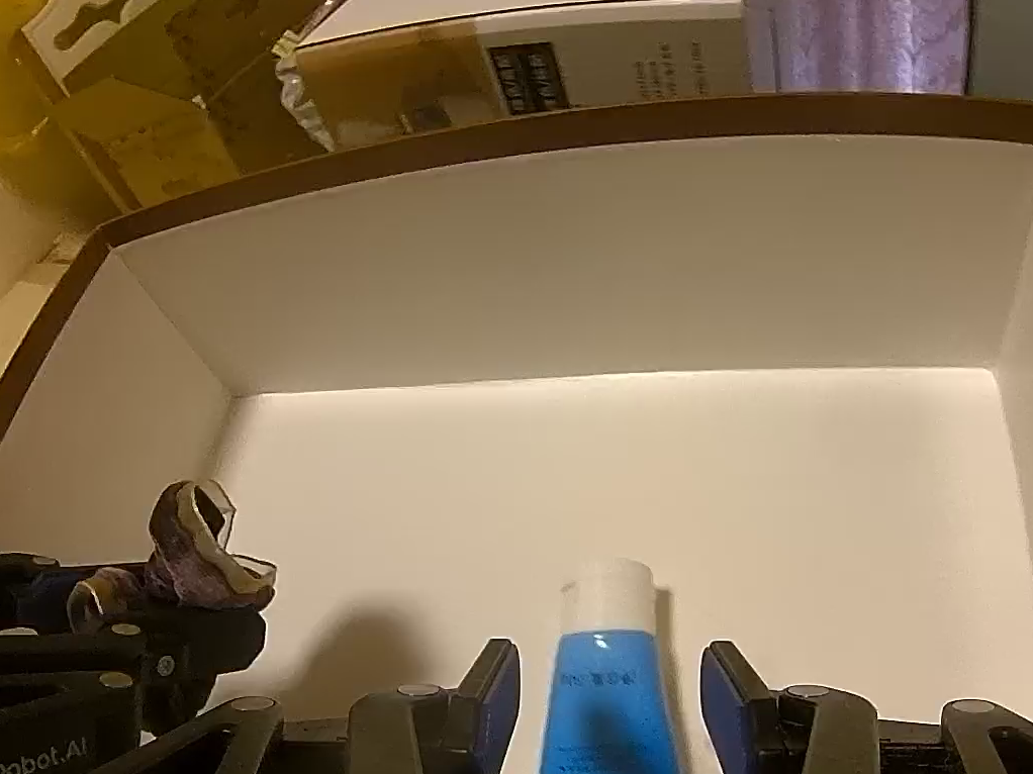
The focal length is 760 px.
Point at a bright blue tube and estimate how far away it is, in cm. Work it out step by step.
Pixel: (608, 748)
Edge pixels: (547, 713), (675, 713)
Apparent span = 675 - 547 = 128 px
Real span ≈ 3.6 cm
Depth = focal length × real span / apparent span = 760 × 3.6 / 128 = 21.4 cm
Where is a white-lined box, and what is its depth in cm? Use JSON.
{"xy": [612, 304], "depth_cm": 25.8}
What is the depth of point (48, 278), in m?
1.085
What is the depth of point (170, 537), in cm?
16.1
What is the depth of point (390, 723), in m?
0.088
